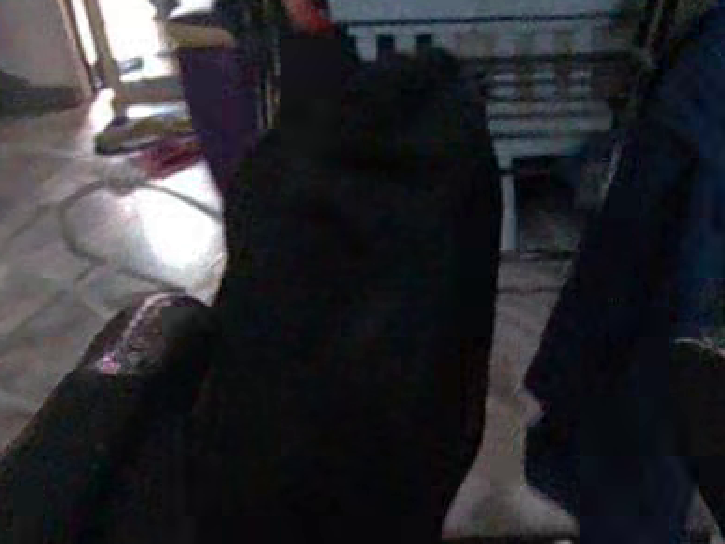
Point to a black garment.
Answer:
[347,345]

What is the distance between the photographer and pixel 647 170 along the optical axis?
0.993 ft

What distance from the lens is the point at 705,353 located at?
0.293 ft

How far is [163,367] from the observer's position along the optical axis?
7.7cm

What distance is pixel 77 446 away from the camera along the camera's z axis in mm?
62

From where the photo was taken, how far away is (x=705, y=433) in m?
0.090

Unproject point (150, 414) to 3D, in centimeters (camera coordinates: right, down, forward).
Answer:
(-2.0, 1.3, 7.1)

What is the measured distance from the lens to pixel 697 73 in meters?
0.295

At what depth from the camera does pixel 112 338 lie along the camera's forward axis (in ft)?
0.270

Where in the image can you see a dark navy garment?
[660, 287]

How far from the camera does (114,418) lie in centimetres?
6.7

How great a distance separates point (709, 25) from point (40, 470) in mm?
314

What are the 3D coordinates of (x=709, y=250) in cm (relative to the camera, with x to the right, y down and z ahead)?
(13.0, -0.8, 27.7)
